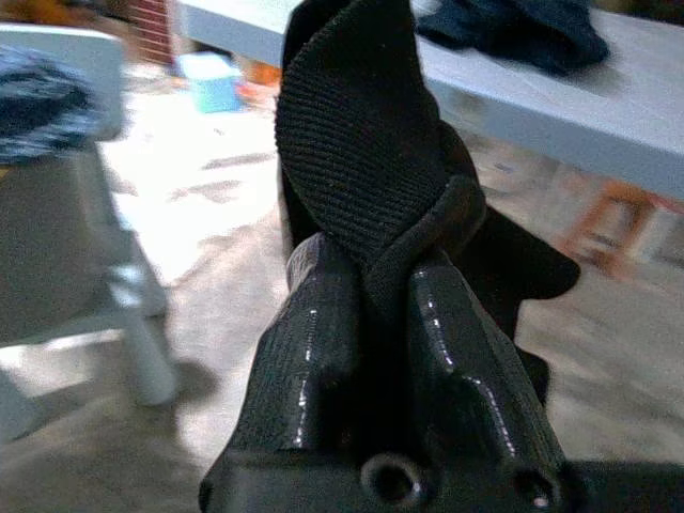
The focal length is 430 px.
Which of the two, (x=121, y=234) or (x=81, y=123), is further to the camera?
(x=121, y=234)

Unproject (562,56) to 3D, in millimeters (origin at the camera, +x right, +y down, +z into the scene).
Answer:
(240, -213, 470)

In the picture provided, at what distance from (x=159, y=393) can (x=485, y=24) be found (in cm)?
84.1

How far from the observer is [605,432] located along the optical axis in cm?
93.1

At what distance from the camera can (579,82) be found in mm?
454

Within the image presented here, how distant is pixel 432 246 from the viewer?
0.249ft

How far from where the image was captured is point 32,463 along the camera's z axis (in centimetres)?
81.7

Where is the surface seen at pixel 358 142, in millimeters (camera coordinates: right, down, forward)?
(3, -21, 83)

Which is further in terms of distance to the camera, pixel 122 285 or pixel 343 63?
pixel 122 285

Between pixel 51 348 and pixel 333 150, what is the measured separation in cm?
112.7

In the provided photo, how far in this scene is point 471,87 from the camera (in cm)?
40.1

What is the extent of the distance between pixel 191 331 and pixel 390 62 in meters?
1.031

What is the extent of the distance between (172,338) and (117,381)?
0.467 feet

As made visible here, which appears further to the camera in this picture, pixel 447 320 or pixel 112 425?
pixel 112 425

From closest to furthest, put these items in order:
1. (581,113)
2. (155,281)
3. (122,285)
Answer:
(581,113)
(122,285)
(155,281)

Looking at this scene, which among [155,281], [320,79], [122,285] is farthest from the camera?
[155,281]

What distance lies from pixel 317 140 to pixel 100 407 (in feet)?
3.291

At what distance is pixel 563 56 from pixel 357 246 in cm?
50.7

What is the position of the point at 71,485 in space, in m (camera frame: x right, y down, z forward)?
(-0.499, 0.430, 0.800)

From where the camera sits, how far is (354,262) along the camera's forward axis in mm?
75

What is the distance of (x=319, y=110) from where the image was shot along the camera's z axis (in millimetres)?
84

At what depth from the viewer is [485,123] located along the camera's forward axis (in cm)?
40.9

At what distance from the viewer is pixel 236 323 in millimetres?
1062
